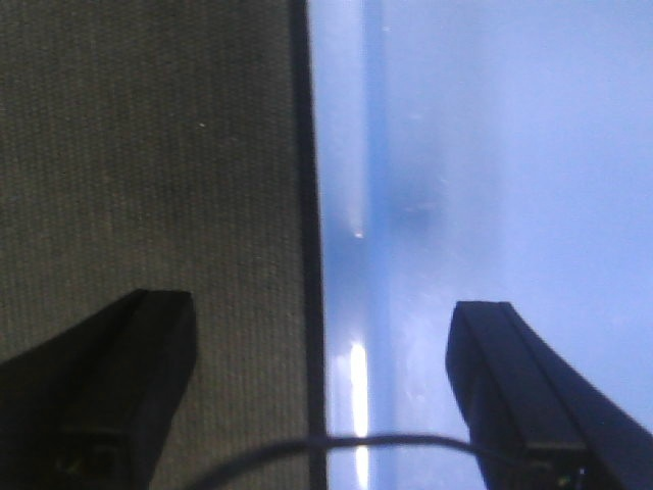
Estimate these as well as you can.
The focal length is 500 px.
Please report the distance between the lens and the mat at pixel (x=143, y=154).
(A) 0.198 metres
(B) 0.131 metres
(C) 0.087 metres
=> A
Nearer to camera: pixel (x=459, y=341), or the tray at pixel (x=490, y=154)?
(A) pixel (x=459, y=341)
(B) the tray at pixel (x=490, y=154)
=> A
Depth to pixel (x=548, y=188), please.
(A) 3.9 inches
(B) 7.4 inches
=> B
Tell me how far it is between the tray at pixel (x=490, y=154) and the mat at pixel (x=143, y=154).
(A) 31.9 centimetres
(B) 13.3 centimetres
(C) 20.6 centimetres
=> B
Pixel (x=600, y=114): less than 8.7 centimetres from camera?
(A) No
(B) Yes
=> A
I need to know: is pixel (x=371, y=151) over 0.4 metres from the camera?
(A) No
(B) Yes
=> A
